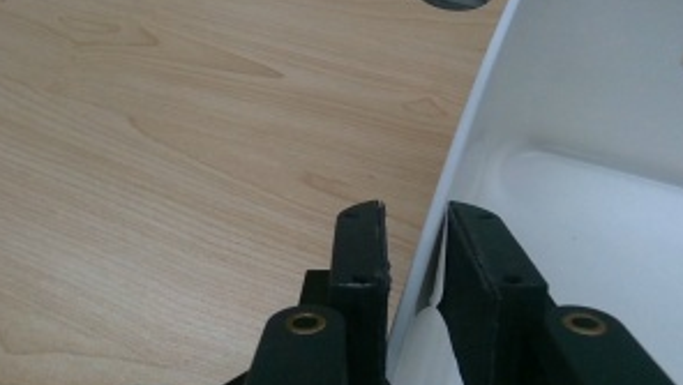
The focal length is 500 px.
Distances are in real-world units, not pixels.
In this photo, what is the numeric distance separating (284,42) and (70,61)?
11.0cm

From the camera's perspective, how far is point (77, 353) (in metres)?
0.18

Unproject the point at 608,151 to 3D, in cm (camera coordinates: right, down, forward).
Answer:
(11.5, -1.8, 21.0)

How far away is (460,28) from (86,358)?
0.768 feet

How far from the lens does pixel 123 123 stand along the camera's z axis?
243 millimetres

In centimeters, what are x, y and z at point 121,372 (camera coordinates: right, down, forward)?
(-7.8, 6.4, 18.1)

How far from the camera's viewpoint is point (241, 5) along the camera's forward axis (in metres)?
0.29

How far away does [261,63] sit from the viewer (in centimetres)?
26.2

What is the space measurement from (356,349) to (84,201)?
0.602 feet

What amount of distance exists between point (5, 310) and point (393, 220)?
154 millimetres

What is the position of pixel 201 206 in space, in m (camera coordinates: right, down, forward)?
(-0.059, 0.006, 0.217)

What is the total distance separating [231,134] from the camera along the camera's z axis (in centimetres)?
23.7

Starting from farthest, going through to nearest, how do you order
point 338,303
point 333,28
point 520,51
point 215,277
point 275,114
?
point 333,28 → point 275,114 → point 215,277 → point 520,51 → point 338,303

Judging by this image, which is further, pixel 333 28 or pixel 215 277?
pixel 333 28

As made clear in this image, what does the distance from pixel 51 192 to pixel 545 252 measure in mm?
210

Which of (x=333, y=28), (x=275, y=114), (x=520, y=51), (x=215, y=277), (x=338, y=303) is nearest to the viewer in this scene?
(x=338, y=303)

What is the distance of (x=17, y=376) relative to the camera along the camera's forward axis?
0.595ft

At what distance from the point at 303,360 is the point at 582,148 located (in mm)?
190

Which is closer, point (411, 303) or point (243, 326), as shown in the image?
point (411, 303)

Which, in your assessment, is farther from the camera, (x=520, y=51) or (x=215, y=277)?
(x=215, y=277)

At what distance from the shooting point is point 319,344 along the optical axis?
66mm

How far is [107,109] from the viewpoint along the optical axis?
0.815 feet

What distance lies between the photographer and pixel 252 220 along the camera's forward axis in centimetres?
21.3
